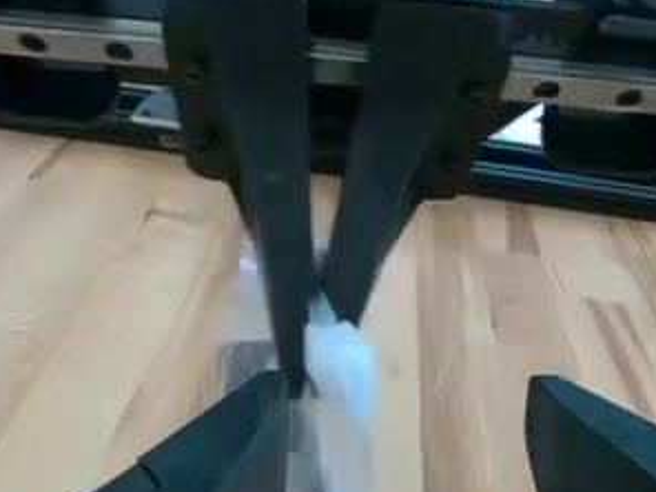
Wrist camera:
Straight-line distance, point (581,52) to point (442,205) (centimeters)?
35.9
Which one's nearer, point (202,462) or point (506,189)?
point (202,462)
Which is nearer to the camera, would you say: point (269,439) or point (457,78)?
point (269,439)
Report the point-to-point distance between point (632,138) and point (506,189). I need it in centimeters.
35.5
Tell me the distance from the viewpoint to point (632,138). I need it in centimeters.
19.8
